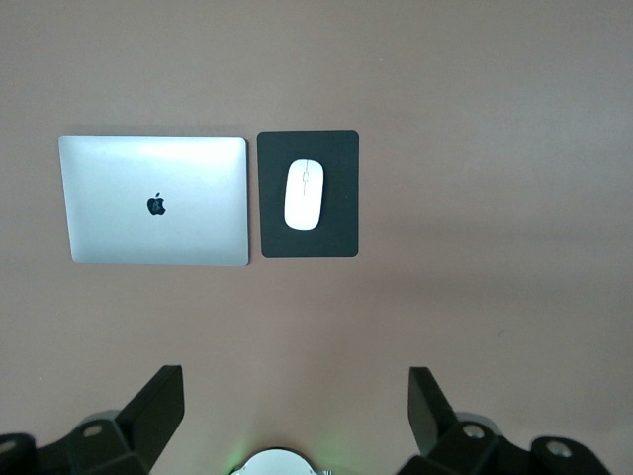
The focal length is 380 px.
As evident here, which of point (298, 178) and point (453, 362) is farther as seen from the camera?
point (453, 362)

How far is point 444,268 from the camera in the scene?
0.656m

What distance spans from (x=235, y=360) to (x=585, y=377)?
638mm

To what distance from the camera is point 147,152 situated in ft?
2.017

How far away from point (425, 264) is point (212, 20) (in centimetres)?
51.8

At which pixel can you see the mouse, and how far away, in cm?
(304, 194), 61.7 cm

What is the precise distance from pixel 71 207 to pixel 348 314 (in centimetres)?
50.1

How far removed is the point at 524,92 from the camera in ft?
1.970

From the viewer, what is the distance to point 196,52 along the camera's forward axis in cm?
59.1

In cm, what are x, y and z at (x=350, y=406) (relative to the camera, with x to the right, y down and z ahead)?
(5.7, 30.4, 70.8)

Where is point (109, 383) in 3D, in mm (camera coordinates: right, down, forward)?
(-388, 261, 701)

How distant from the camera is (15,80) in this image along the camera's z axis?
600 mm

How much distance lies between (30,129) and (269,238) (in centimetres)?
42.4

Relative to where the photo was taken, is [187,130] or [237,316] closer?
[187,130]

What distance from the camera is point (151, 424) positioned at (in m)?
0.123

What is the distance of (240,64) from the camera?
1.950 feet

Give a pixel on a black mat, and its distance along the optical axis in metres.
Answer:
[336, 238], 0.647 metres

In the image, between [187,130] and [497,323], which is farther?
[497,323]

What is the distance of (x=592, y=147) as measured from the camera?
616 millimetres
